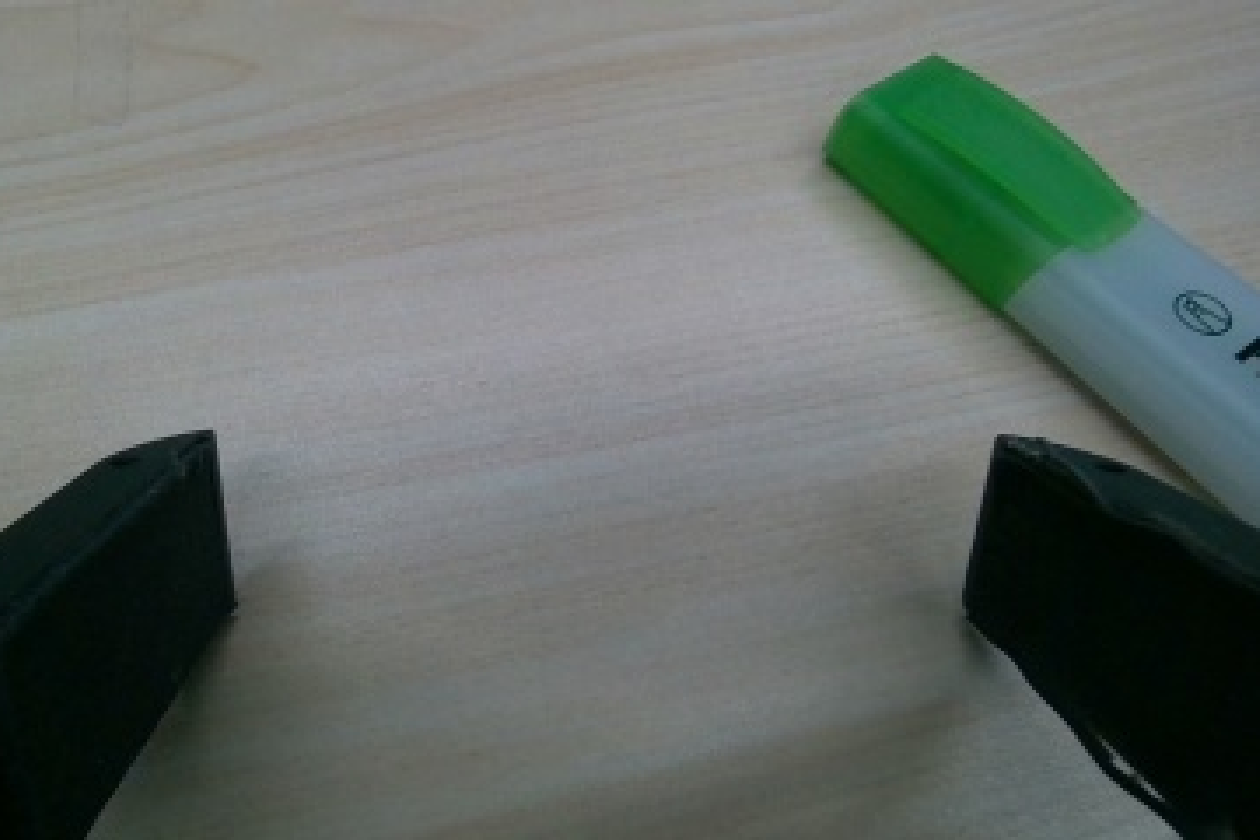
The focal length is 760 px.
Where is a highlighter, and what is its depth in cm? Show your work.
Position in the image: (1065, 295)
Edges: (1036, 342), (1145, 214)
Span in the image = sqrt((1145 - 1036)**2 + (342 - 214)**2) = 168 px
Actual span ~ 2.3 cm
Distance from the camera = focal length * actual span / span in the image = 760 * 2.3 / 168 = 10.4 cm
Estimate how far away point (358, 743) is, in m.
0.086
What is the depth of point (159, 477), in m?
0.071
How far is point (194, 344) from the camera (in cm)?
11.1
